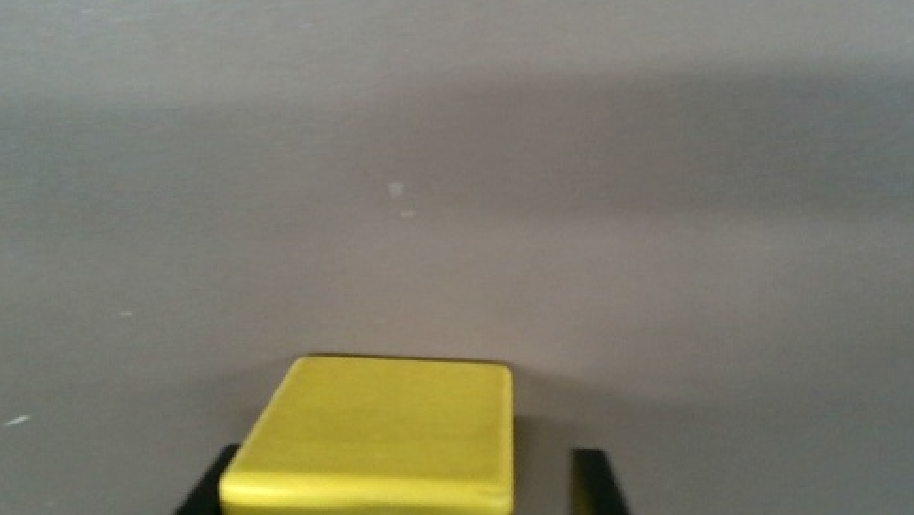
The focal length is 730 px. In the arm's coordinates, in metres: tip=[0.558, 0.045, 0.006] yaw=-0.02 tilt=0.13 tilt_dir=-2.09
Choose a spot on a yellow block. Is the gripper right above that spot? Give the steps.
Yellow block: pixel (370, 487)
Going straight down, the gripper lands at: (420, 483)
Offset right in the picture: about -0.003 m
Offset up in the picture: about 0.024 m
Picture right, in the arm's axes = (cos(yaw), sin(yaw)) = (cos(-0.02), sin(-0.02)) = (1.000, -0.020)
Picture up, in the arm's axes = (-sin(yaw), cos(yaw)) = (0.020, 1.000)
Move = offset right * picture right + offset up * picture up = -0.003 * (1.000, -0.020) + 0.024 * (0.020, 1.000) = (-0.003, 0.024) m
Goal = tip + move = (0.558, 0.045) + (-0.003, 0.024) = (0.555, 0.069) m
Distance to move = sqrt((-0.003)^2 + 0.024^2) = 0.024 m
Lined up (within 0.02 m)? 0.024 >= 0.02, so no
